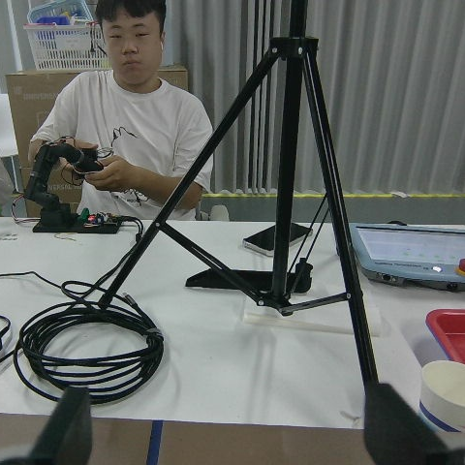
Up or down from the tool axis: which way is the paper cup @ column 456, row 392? down
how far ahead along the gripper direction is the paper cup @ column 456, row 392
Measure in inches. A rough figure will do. 11
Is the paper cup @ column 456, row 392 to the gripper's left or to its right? right
